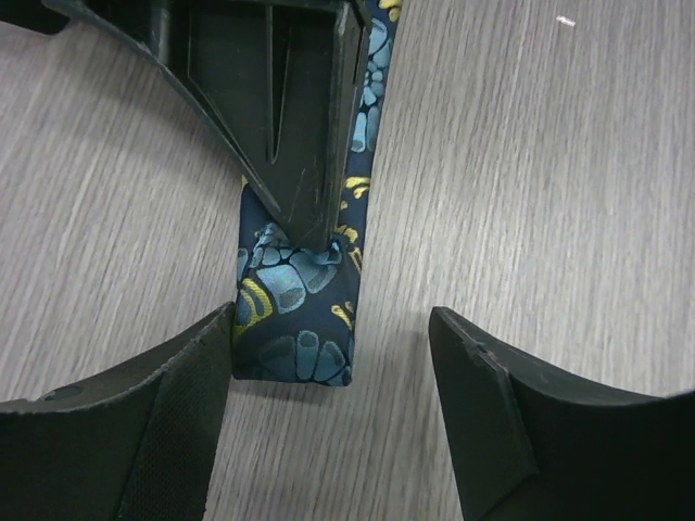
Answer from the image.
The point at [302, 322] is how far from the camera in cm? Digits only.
14.4
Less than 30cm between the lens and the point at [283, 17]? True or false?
true
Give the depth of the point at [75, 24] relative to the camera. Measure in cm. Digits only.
19.2
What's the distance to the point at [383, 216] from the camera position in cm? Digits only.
17.5
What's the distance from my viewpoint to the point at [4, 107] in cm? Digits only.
18.1
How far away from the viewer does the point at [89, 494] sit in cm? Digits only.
6.3
